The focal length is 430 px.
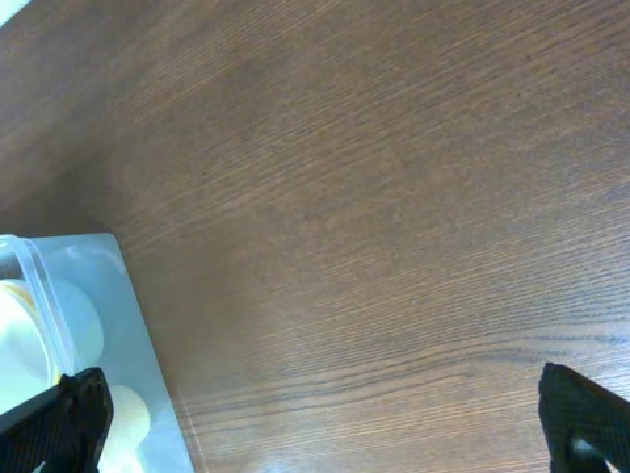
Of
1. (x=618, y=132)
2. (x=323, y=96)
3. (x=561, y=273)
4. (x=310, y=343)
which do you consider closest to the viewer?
(x=618, y=132)

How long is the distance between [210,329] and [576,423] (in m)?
0.321

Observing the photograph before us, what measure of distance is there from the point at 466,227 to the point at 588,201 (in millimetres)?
73

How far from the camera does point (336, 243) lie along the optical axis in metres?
0.316

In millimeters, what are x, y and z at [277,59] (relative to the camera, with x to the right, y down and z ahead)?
(-27, -129, 310)

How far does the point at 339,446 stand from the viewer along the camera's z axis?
0.340 meters

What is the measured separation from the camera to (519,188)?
0.271 metres

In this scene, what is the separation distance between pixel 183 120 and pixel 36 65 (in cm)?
16.6

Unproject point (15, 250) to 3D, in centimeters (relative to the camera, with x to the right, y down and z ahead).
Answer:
(-20.7, 0.9, 29.2)

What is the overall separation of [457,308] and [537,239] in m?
0.069

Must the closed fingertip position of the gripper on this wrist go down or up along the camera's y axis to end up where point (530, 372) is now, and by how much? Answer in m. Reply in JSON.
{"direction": "down", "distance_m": 0.057}

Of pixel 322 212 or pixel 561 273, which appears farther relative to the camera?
pixel 322 212

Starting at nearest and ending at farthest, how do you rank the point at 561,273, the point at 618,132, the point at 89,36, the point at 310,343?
1. the point at 618,132
2. the point at 561,273
3. the point at 310,343
4. the point at 89,36

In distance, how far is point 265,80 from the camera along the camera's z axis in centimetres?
31.6

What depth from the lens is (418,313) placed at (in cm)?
30.4

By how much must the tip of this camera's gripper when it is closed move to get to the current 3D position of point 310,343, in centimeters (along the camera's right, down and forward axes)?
(-0.3, 5.0, 24.0)

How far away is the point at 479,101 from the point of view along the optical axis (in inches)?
10.67

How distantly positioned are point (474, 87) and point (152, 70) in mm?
250

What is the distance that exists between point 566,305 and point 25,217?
18.67 inches

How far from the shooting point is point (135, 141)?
36.2 centimetres

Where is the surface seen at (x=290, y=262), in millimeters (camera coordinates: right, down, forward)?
(-19, 20, 330)

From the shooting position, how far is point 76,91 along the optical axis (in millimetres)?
374

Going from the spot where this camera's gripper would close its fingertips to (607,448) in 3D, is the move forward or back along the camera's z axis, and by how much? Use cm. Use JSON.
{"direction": "back", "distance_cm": 2.5}

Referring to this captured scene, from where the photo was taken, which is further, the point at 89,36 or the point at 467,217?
the point at 89,36

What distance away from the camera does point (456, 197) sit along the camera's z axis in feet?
0.932

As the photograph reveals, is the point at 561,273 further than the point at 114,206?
No

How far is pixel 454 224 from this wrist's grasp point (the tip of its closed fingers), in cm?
21.8
